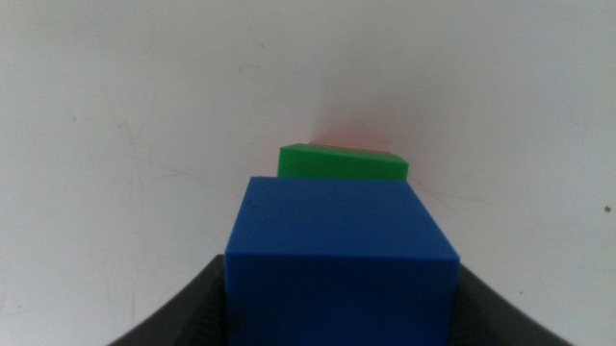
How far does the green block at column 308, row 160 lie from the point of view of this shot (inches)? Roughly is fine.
around 7 in
